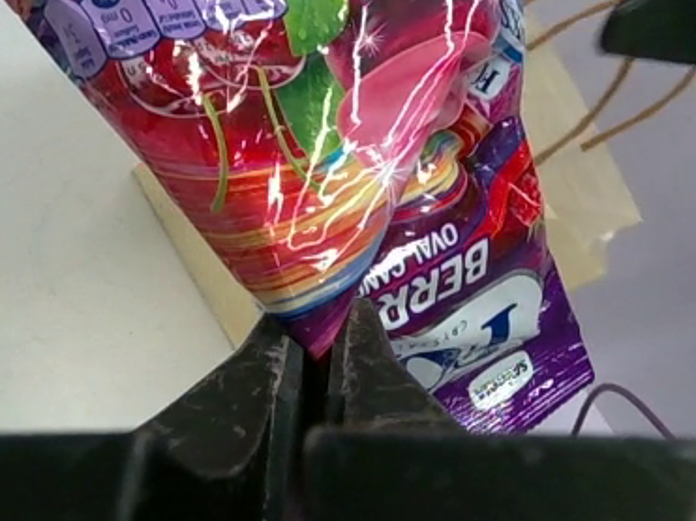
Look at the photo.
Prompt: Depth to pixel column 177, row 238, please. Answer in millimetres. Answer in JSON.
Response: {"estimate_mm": 535}

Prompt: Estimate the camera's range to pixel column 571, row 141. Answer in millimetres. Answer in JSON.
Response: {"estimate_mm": 487}

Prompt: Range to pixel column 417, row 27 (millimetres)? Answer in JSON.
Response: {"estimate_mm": 137}

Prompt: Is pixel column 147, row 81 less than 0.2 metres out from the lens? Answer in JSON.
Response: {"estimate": true}

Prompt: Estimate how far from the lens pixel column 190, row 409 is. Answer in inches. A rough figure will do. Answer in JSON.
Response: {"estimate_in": 3}

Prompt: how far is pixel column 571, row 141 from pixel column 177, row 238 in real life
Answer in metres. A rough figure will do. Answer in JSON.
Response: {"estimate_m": 0.28}

